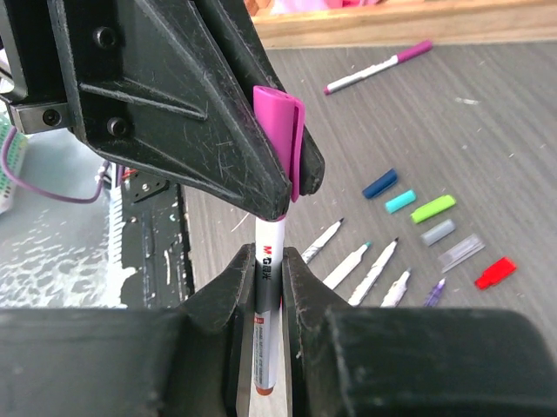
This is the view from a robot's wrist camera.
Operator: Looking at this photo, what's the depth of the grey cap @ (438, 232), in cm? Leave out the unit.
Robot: 32.4
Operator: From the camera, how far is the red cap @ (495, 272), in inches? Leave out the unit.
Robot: 11.3
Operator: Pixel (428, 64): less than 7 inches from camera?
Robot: no
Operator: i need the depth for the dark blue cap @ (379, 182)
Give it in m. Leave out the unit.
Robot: 0.368
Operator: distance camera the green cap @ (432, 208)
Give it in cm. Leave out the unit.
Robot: 33.4
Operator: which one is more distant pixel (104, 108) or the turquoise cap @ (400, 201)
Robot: turquoise cap @ (400, 201)
